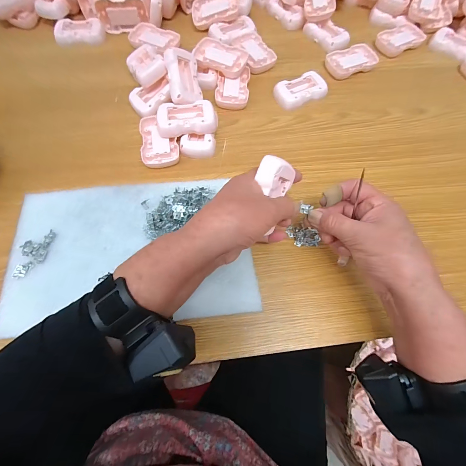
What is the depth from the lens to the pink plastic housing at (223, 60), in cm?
42.5
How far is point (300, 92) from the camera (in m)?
0.411
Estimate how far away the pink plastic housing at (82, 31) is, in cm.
46.3
